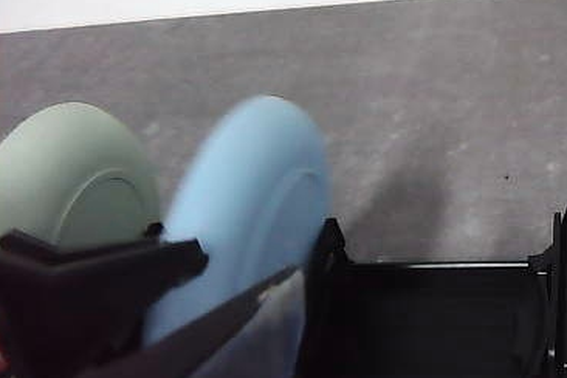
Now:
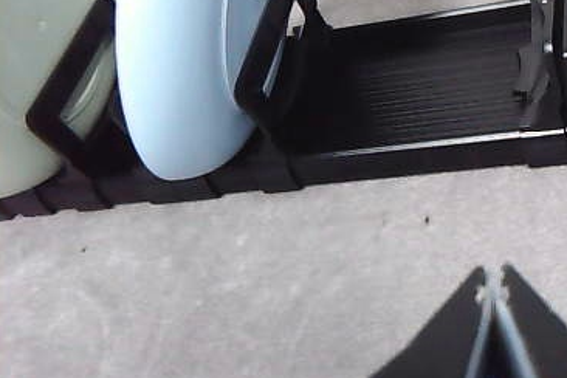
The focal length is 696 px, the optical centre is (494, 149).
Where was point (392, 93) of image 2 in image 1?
[403, 334]
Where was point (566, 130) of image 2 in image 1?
out of view
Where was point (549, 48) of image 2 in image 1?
[551, 353]
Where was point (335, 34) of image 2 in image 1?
[356, 269]
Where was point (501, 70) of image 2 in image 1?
[499, 326]
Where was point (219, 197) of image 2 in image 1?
out of view
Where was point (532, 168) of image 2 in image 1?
out of view
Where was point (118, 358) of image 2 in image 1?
out of view
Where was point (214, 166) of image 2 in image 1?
out of view
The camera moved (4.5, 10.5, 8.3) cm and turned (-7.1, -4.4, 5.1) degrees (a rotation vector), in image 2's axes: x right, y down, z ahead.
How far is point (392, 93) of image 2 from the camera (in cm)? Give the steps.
Same point in image 1: (403, 334)
Lens distortion: small
Without the rotation = (403, 334) rotated by (7.1, 4.4, -5.1) degrees = (471, 248)
Shift in y = 248 - 93 = 155 px
Pixels from centre = 248 - 149 = 99 px
Depth = (focal length × move down - pixels from centre × move ahead) / shift = (696 × 10.5 - 99 × 8.3) / 155 = (7308 - 821.7) / 155 = 6486.3 / 155 = 41.8 cm
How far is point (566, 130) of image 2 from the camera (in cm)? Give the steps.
Same point in image 1: out of view, so can't triangulate
Estimated depth ≈ 34.3 cm
